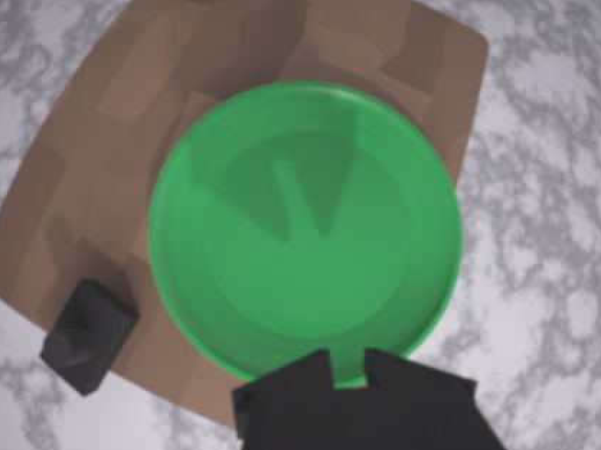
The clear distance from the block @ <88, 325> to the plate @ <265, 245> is 21 millimetres.
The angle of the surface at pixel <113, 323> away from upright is 90 deg.
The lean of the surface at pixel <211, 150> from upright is 66 deg.
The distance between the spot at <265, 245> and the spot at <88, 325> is 118 millimetres.
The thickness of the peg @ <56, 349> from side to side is 19 millimetres.
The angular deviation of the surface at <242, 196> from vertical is 90 deg.
